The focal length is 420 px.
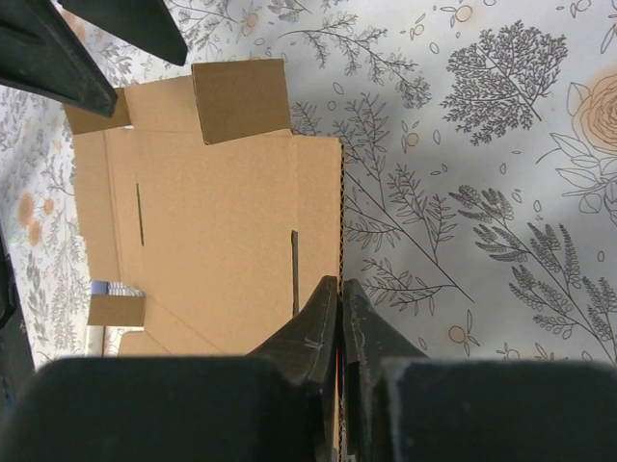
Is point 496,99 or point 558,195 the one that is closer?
point 558,195

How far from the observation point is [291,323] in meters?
0.099

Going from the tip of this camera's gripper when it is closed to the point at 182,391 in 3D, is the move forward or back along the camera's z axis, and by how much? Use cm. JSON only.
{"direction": "back", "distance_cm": 11.6}

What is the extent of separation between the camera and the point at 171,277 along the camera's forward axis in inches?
12.08

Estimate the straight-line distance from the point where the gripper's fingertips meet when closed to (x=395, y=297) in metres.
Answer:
0.086

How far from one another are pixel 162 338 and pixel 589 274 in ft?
0.936

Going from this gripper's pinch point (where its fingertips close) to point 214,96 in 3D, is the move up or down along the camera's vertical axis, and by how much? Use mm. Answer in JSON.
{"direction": "up", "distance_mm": 67}

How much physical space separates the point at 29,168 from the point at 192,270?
36.0 cm

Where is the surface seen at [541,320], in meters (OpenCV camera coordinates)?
(0.107, 0.041, 0.181)

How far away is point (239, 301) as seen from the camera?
0.767ft

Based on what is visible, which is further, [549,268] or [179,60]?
[179,60]

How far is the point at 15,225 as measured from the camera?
52.0cm

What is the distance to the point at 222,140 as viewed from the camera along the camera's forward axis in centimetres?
15.2

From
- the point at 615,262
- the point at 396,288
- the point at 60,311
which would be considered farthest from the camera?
the point at 60,311

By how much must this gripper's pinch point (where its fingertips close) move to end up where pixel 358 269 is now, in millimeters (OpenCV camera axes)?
(17, 3, 92)

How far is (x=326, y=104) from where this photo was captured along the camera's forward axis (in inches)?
10.53

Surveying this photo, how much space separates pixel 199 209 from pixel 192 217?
11 millimetres

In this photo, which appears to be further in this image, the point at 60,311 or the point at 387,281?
the point at 60,311

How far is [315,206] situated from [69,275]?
37.0 centimetres

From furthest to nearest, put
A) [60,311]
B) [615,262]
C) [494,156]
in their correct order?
[60,311]
[494,156]
[615,262]

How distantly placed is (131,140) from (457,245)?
0.818 feet

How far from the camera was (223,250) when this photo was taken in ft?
0.797

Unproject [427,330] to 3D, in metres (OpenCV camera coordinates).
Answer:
(0.062, 0.052, 0.213)

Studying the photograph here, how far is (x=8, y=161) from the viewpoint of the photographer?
553mm

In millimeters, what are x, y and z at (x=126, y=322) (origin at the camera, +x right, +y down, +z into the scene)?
(-144, 74, 344)

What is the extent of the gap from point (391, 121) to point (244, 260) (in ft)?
0.375

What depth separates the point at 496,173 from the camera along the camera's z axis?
0.657 feet
